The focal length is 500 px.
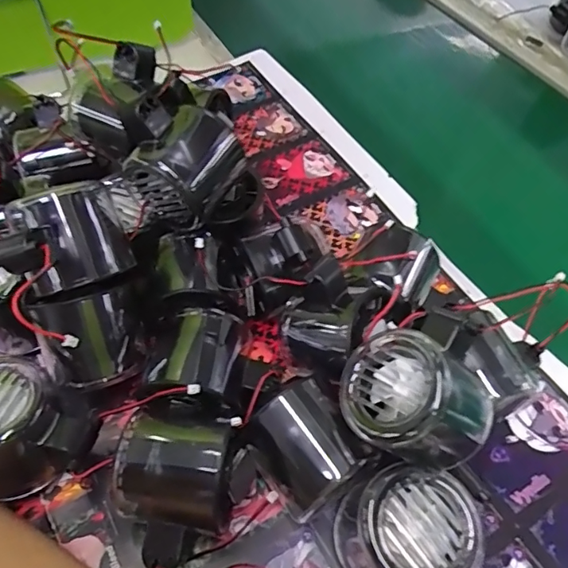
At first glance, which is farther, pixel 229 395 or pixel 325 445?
pixel 229 395

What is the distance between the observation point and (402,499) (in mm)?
232

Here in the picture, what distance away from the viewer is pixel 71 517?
0.882ft

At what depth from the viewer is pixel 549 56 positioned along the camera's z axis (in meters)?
0.58

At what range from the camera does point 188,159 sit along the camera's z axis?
29.1 centimetres

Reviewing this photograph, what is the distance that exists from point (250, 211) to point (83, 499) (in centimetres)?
19.8

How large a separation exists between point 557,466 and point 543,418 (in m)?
0.03

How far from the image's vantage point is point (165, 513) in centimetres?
24.3

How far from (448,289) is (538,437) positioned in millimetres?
115

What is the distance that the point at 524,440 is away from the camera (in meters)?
0.30

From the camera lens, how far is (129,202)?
1.088 feet

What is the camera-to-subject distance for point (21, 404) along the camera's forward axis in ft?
0.83

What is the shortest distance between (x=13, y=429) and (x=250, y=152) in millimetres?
296

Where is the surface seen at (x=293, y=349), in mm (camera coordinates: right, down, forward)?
(6, 40, 304)

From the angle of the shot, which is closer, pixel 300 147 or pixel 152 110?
pixel 152 110

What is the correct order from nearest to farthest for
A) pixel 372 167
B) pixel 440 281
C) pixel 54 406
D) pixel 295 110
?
pixel 54 406
pixel 440 281
pixel 372 167
pixel 295 110

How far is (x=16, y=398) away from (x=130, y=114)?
16.5 cm

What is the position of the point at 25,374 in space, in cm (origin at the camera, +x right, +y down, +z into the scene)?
(-13.8, 4.8, 26.7)

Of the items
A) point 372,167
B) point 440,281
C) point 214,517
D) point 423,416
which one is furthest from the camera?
point 372,167

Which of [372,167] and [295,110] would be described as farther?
[295,110]

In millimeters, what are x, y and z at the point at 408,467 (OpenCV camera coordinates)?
(59, 87, 235)

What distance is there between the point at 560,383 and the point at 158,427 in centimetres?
25.5

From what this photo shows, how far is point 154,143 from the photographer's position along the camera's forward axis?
283mm
